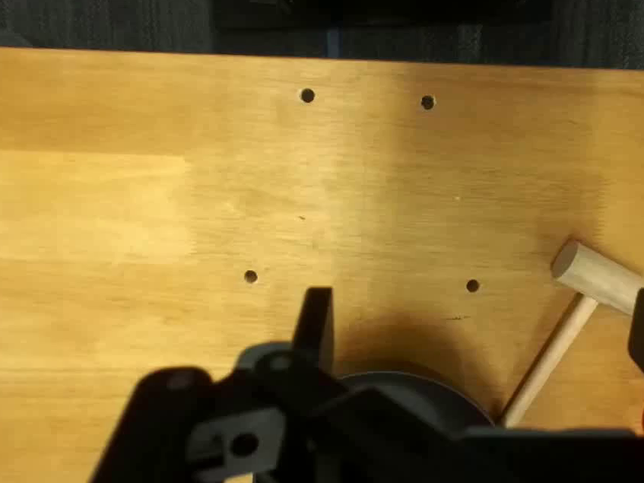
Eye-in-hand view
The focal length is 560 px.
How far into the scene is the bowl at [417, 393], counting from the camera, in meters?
Roughly 0.395 meters from the viewpoint.
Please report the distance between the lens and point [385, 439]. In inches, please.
The depth is 3.3 inches.
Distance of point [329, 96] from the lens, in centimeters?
37.5 centimeters from the camera.
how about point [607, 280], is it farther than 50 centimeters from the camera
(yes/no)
no
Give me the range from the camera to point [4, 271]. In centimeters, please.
Approximately 42.8 centimeters.
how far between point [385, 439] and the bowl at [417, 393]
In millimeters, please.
Looks like 326 millimeters.
